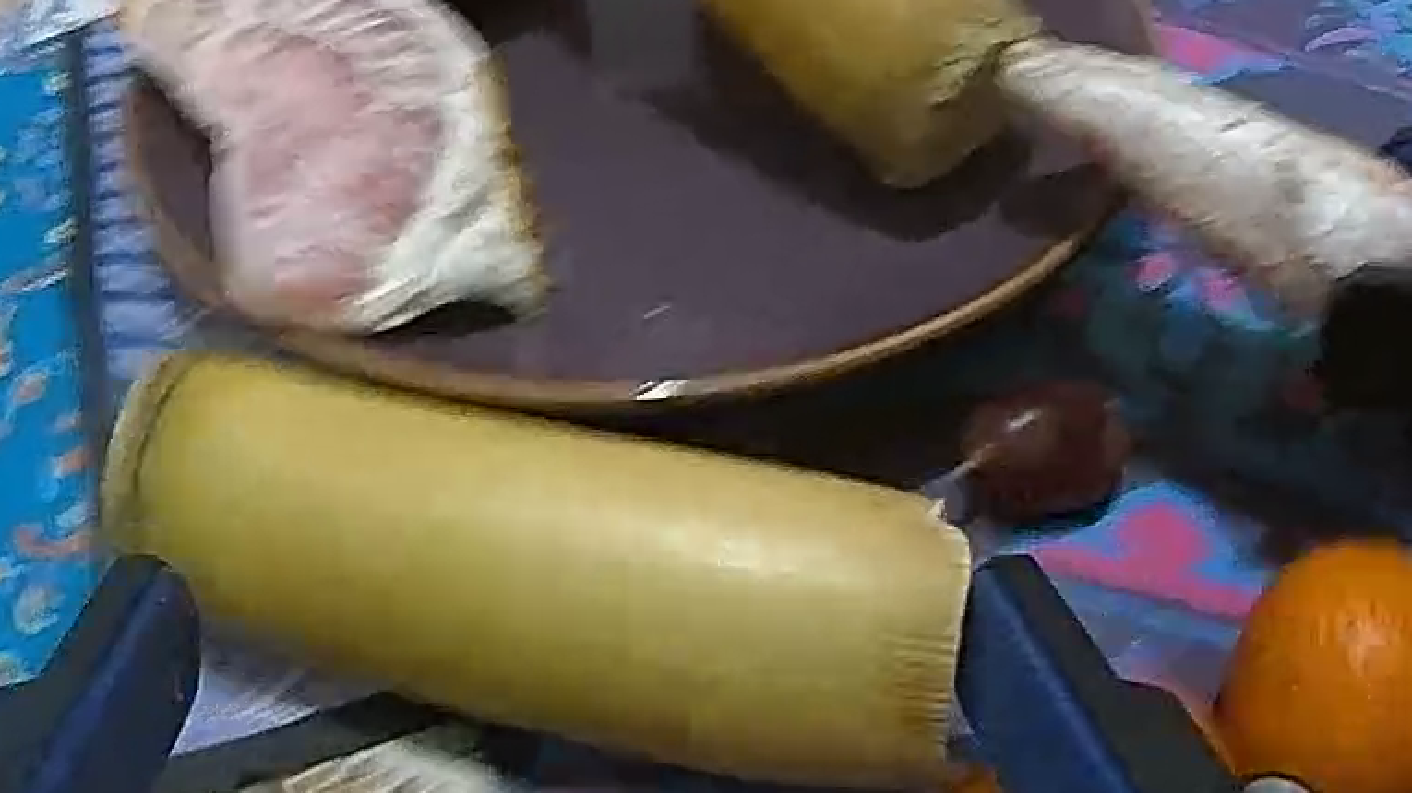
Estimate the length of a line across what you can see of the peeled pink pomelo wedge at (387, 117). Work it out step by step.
Actual size ~ 4.6 cm
Edges: (213, 159), (499, 91)
Size in the image = sqrt((499 - 213)**2 + (159 - 91)**2) = 294 px
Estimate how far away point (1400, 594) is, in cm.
9.5
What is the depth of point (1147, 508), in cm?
14.6
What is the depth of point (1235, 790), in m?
0.07
